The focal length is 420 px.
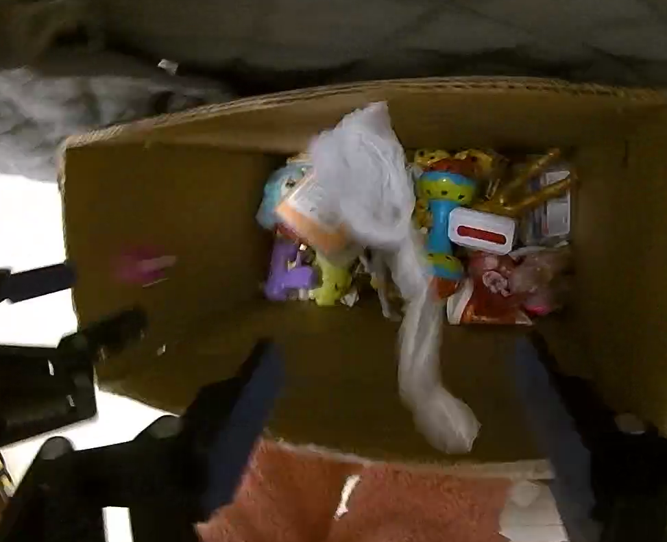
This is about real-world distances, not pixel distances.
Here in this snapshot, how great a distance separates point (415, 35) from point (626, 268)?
0.21m

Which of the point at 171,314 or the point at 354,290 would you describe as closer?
the point at 171,314

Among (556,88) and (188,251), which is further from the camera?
(188,251)

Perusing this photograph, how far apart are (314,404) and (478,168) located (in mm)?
272

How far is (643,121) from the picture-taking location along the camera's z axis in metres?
0.17

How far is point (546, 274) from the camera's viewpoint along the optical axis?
381 millimetres

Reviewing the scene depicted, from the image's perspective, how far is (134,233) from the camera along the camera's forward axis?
1.081ft

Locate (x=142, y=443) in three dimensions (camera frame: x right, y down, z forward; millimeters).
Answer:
(-40, 36, 76)

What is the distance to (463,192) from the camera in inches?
15.33

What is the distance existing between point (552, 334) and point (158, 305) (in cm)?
36.9

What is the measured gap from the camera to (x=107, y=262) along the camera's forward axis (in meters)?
0.30

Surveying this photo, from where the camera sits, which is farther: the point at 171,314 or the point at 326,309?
the point at 326,309

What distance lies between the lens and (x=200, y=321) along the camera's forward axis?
407mm

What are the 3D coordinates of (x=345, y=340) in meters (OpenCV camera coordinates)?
(0.010, 0.062, 0.371)

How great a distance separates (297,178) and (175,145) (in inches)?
5.65

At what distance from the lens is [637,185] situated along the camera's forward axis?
0.20 m

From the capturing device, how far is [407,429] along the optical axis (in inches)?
8.77

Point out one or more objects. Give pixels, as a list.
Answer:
- white crumpled plastic bag [375, 186]
